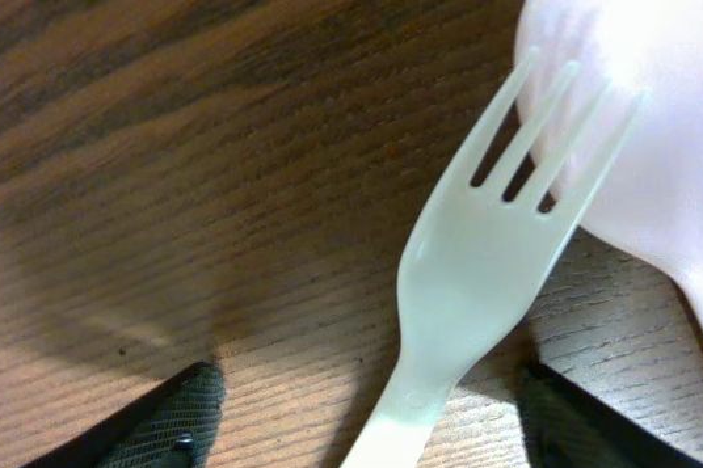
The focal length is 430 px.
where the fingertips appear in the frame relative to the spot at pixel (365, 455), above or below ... above
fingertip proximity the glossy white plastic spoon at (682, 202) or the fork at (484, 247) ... the fork
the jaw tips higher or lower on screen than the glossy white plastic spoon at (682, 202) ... lower
